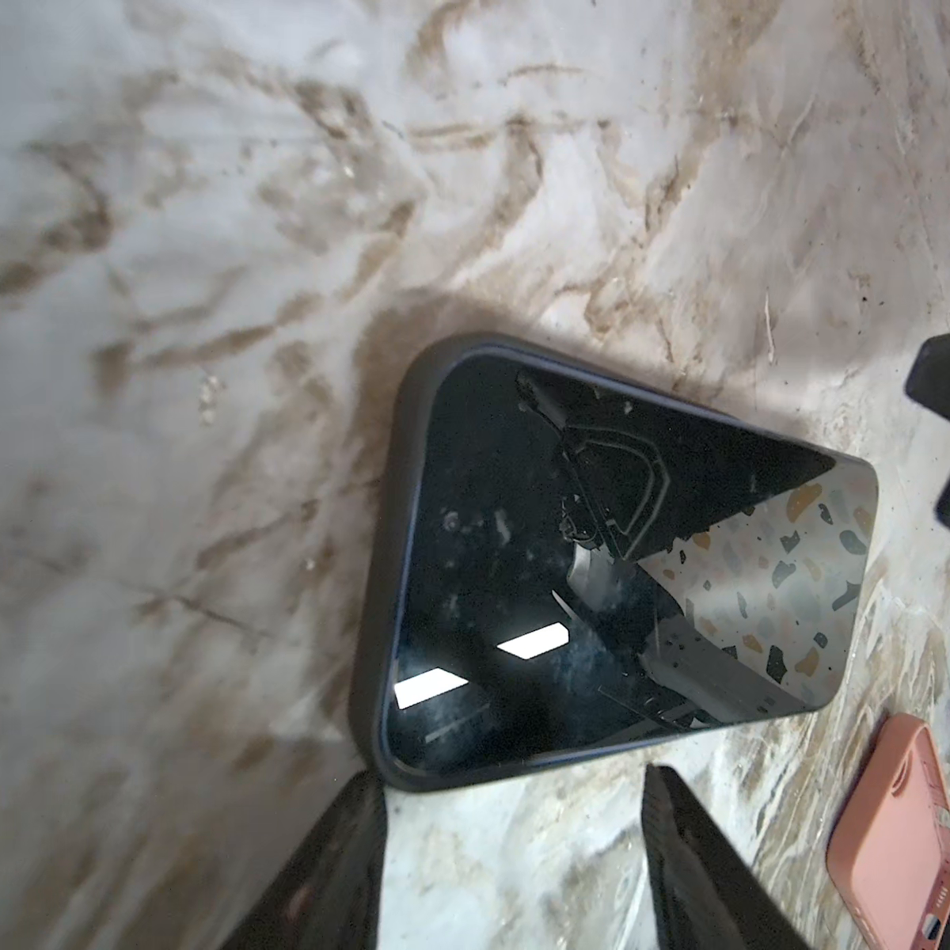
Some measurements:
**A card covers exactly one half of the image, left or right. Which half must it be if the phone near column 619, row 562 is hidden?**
Right

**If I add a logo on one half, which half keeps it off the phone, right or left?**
Left

